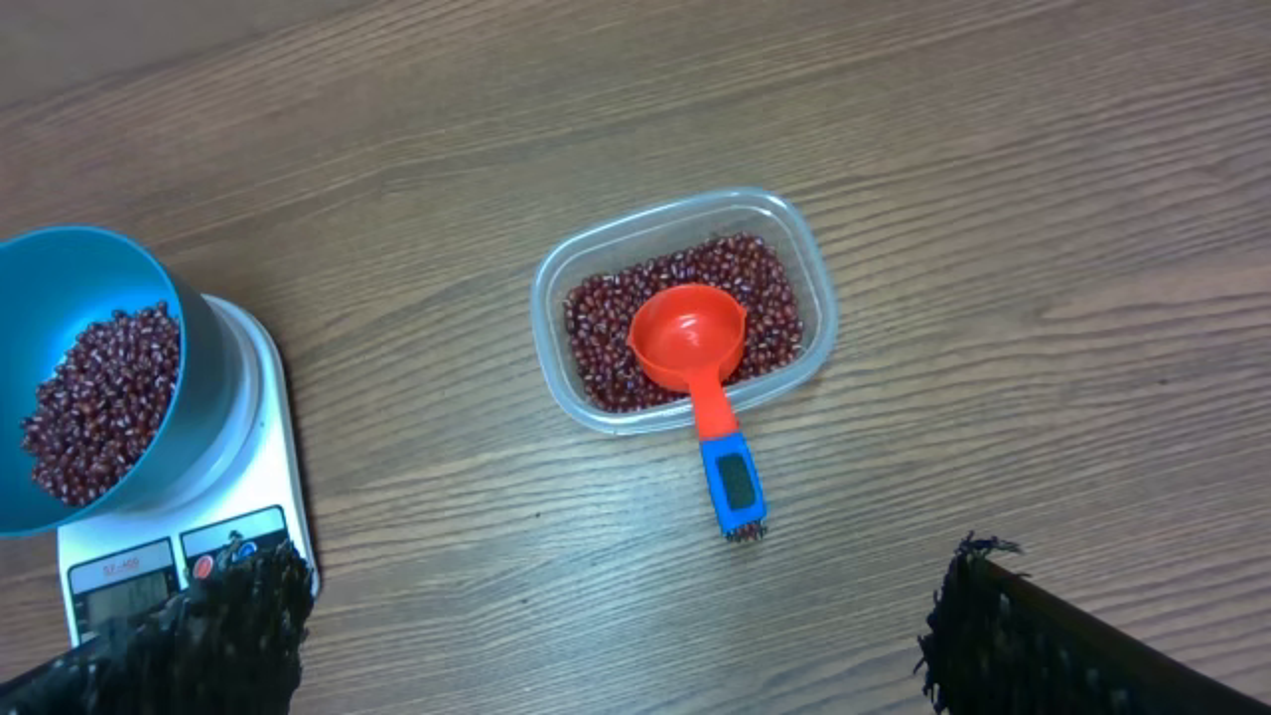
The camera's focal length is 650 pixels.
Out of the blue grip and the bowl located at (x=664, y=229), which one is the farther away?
The bowl.
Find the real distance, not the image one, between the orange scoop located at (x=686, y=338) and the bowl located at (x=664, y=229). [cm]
Approx. 6.5 cm.
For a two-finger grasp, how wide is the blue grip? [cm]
Approx. 2.3 cm.
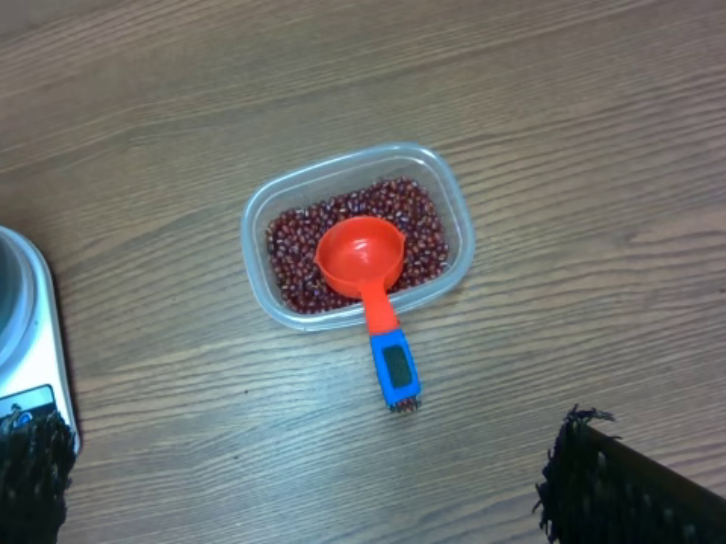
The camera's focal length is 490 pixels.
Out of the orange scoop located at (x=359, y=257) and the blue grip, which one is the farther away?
The orange scoop.
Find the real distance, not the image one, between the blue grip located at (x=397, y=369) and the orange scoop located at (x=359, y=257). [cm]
Approx. 11.1 cm.
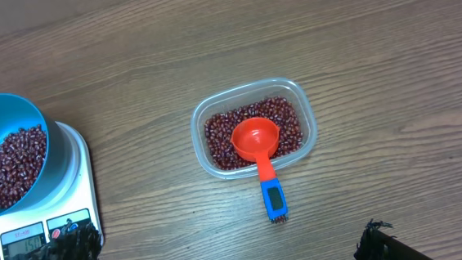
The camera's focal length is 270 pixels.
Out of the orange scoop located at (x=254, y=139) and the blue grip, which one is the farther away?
The orange scoop.
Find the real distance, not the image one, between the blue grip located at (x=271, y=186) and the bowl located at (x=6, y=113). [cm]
Approx. 40.0 cm.
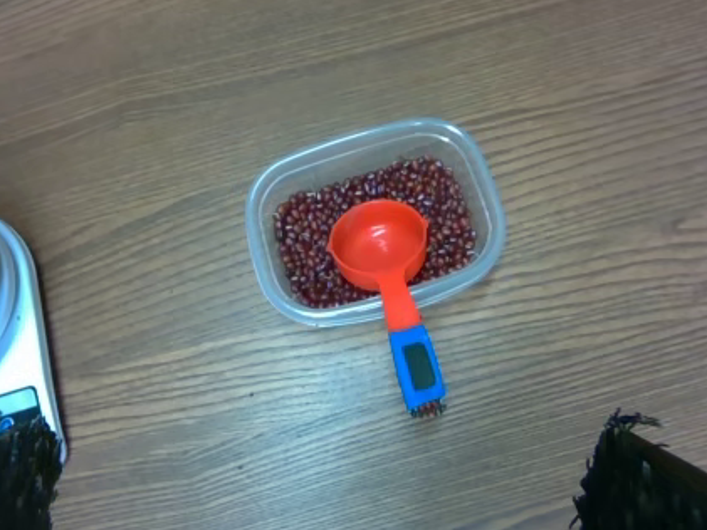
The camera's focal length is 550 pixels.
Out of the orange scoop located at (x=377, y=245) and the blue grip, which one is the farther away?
The orange scoop.
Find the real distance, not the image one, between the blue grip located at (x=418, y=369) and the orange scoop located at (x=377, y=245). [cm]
Approx. 11.1 cm.
